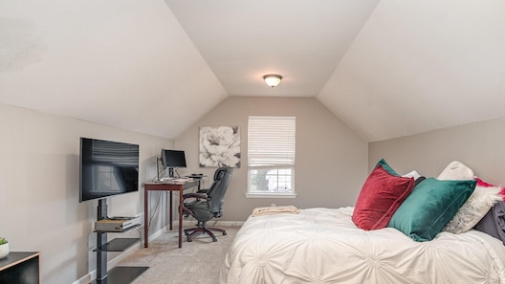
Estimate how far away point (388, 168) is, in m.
2.812
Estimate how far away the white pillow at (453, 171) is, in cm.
255.9
